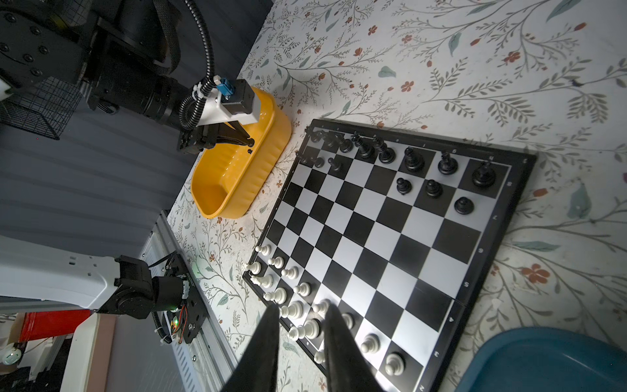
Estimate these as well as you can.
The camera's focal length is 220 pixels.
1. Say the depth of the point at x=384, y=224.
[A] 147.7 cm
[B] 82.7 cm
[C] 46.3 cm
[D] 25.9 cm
D
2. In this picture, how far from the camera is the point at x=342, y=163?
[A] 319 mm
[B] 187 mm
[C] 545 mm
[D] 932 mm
A
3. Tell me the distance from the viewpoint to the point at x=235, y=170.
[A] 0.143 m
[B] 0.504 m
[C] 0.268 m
B
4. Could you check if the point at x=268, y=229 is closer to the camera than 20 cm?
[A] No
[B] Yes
A
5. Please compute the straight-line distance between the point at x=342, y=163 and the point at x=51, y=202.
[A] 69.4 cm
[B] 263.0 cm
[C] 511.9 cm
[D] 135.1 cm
A
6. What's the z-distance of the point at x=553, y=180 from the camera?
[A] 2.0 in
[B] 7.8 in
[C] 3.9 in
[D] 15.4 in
B
